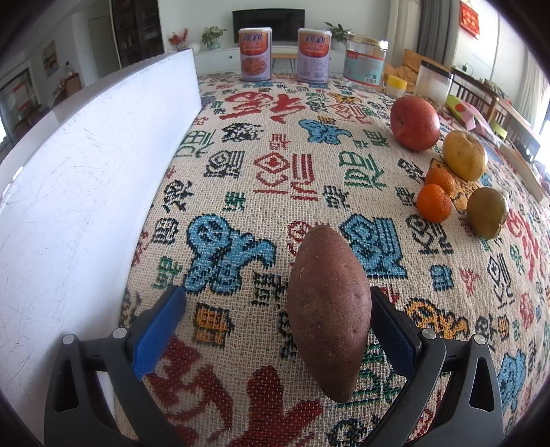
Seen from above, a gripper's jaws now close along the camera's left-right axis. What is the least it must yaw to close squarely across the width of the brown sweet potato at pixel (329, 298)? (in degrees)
1
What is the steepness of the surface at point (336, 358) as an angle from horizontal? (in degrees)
31
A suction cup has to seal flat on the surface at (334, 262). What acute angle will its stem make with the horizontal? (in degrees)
77
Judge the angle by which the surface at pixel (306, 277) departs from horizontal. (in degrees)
39
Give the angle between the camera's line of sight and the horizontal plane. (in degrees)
53
